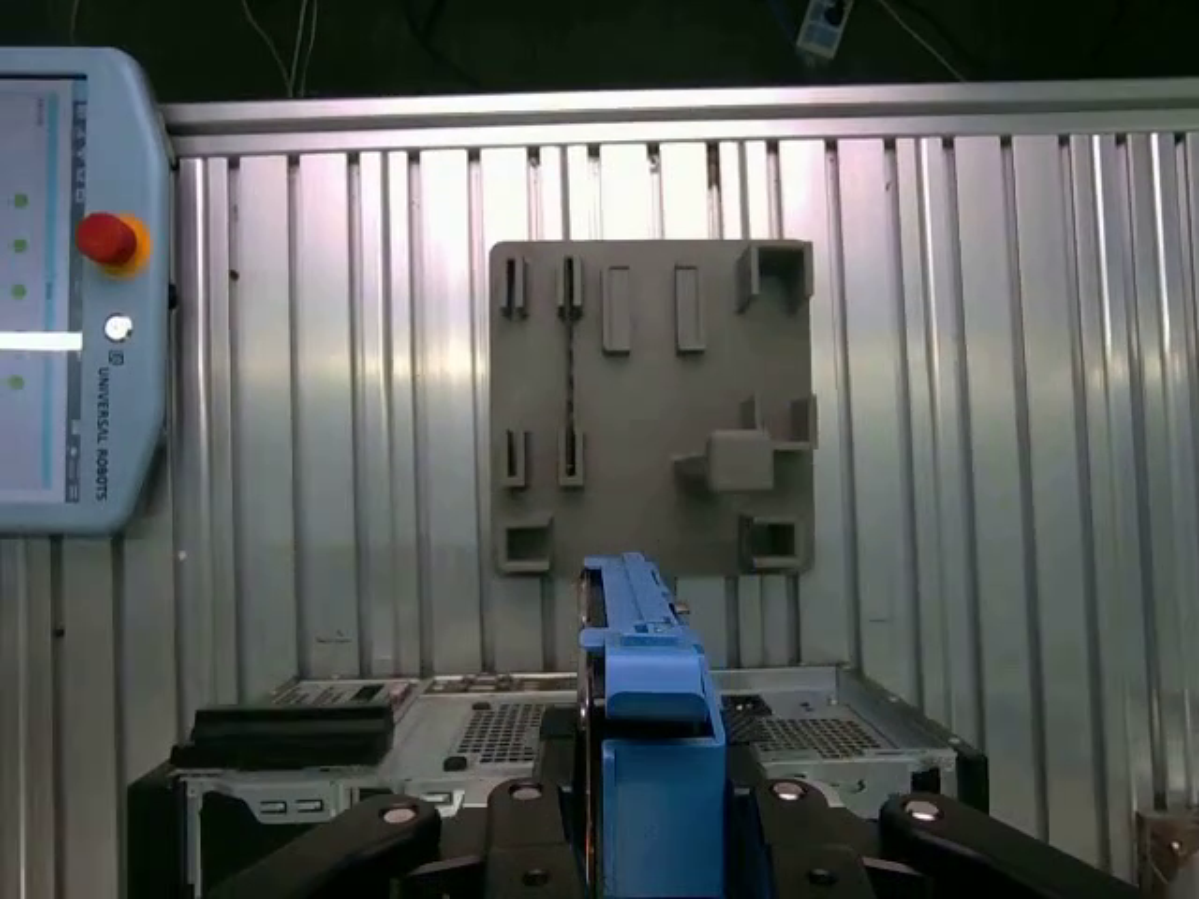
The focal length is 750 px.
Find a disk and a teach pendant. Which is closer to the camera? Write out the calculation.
Disk: at (647, 695), depth ~ 12.9 cm
Teach pendant: at (57, 302), depth ~ 45.0 cm
Comparison: 12.9 < 45.0
Closer to the camera: disk
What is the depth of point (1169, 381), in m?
0.50
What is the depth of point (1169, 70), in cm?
137.1
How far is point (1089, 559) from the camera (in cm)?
49.0
